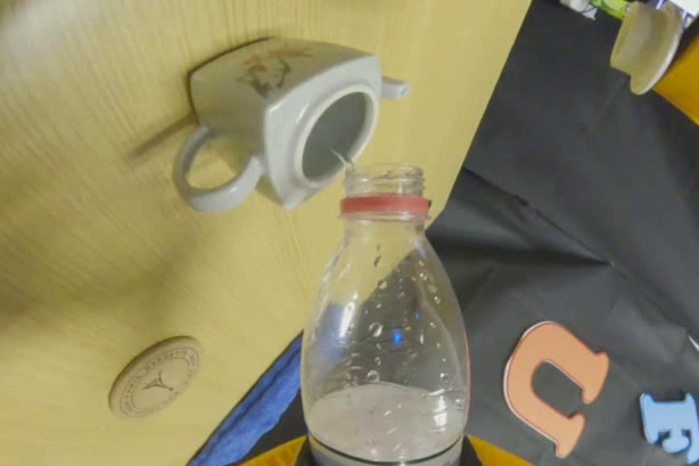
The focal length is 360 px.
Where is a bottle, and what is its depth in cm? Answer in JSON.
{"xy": [384, 345], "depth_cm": 10.2}
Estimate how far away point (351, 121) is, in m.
0.185
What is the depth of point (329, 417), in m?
0.104
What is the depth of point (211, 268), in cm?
28.6
